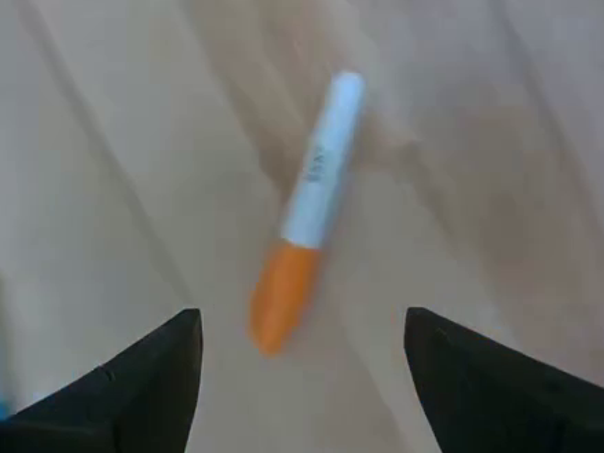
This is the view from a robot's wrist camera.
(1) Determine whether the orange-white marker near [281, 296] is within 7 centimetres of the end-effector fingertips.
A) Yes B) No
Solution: A
